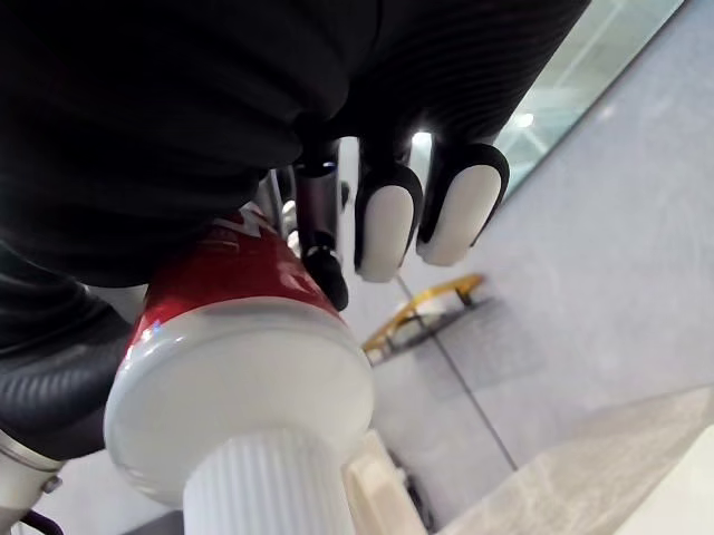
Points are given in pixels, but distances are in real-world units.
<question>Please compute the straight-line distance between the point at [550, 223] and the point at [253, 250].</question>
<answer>Close to 45.1 centimetres.</answer>
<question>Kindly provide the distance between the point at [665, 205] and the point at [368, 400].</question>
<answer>Close to 41.1 centimetres.</answer>
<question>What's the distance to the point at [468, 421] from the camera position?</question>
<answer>About 67.5 centimetres.</answer>
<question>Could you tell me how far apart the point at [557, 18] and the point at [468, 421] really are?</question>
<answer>72.5 centimetres</answer>
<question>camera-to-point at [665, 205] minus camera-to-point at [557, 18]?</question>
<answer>Around 26.2 centimetres, I think.</answer>
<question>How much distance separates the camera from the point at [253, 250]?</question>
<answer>7.0 centimetres or so.</answer>
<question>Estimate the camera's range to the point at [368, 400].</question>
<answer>Close to 6.0 centimetres.</answer>
